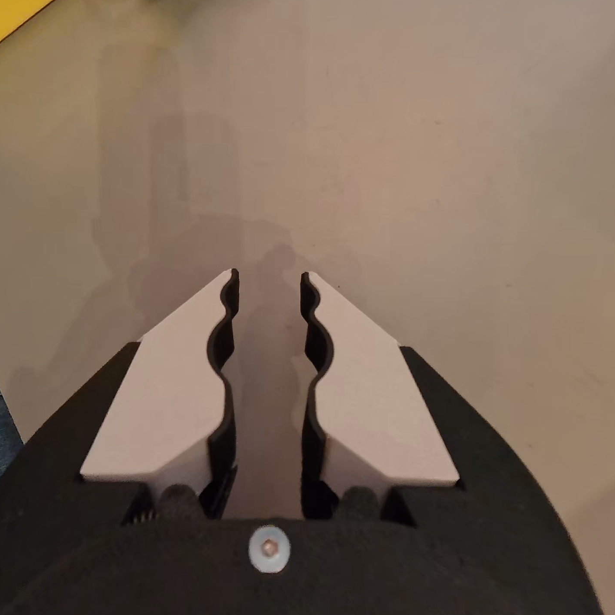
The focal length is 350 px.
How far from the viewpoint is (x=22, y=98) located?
0.212 m

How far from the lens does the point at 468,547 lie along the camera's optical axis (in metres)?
0.057

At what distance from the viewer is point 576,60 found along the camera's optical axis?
0.640ft

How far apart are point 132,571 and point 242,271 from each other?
14.8 centimetres

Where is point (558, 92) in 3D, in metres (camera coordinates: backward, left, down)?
(-0.192, -0.123, -0.108)

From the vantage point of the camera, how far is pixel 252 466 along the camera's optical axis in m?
0.161

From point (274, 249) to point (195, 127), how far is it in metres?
0.092

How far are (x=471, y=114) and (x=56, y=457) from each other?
225 millimetres

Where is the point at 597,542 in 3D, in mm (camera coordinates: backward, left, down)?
(-150, -111, 92)

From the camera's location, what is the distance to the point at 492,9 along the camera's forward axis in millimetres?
204

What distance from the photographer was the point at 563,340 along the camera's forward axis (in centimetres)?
16.7

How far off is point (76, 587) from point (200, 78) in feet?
0.804

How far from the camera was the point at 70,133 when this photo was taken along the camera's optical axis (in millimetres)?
205

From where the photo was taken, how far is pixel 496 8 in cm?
20.5

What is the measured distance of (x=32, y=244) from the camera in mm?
190

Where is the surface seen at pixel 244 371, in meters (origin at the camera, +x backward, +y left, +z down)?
(-0.170, 0.033, 0.031)

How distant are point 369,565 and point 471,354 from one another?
0.135m

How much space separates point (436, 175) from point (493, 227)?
3.8cm
